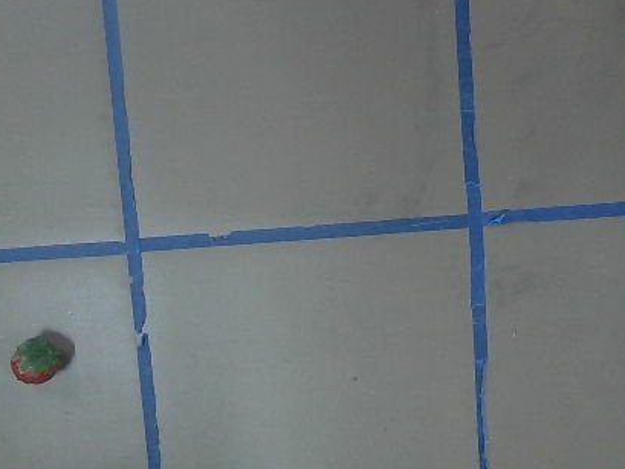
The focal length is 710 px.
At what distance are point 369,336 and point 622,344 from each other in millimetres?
183

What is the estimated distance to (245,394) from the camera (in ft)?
1.69

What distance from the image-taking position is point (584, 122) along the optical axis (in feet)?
1.60

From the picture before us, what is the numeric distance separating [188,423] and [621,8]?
16.65 inches

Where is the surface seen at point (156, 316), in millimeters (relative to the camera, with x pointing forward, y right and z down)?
(514, -112, 59)

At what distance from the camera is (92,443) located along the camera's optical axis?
1.715ft

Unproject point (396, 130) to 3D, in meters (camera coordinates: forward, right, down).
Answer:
(0.497, 0.059, -0.072)

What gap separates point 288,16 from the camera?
0.49 m

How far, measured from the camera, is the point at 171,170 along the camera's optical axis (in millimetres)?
507

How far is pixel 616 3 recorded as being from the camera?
0.48 meters

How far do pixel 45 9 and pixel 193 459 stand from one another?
13.12 inches

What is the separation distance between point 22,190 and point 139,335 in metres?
0.13

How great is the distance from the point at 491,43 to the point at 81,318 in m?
0.35

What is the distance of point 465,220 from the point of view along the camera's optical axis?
49.8cm

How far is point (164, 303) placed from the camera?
513mm

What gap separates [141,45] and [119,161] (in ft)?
0.27

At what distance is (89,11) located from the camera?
1.647 feet

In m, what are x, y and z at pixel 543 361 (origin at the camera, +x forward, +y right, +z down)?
(0.502, 0.167, 0.092)
